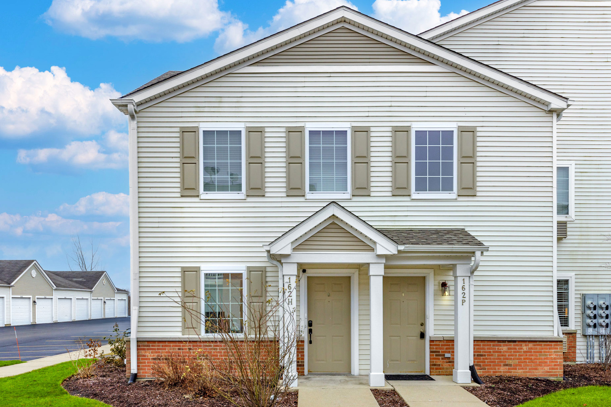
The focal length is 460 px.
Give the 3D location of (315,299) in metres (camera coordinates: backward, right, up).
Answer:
(-9.85, 0.21, -2.06)

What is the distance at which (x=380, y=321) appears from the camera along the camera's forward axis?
28.6ft

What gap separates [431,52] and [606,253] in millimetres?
6775

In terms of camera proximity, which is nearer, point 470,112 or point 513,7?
point 470,112

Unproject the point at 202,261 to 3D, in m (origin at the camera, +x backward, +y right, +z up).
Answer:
(-9.62, -2.16, -1.23)

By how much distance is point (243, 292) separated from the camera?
9.55 meters

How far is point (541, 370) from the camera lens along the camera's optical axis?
9517mm

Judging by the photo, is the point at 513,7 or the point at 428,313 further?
the point at 513,7

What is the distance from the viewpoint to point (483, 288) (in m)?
9.76

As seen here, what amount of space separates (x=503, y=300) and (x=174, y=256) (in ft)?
23.0

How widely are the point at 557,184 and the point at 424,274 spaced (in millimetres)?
4672

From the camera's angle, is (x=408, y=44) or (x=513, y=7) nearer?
(x=408, y=44)

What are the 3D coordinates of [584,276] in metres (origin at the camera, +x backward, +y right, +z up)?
(-11.50, 6.94, -1.83)

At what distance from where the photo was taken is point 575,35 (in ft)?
39.0

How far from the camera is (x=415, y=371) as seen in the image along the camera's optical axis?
9.80m

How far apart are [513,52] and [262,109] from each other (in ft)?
22.9

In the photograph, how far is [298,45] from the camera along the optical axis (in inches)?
392

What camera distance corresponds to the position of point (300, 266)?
972 centimetres

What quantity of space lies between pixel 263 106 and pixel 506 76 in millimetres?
5176

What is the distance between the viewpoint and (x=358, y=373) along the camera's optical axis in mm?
9636

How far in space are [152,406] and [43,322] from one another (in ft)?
102
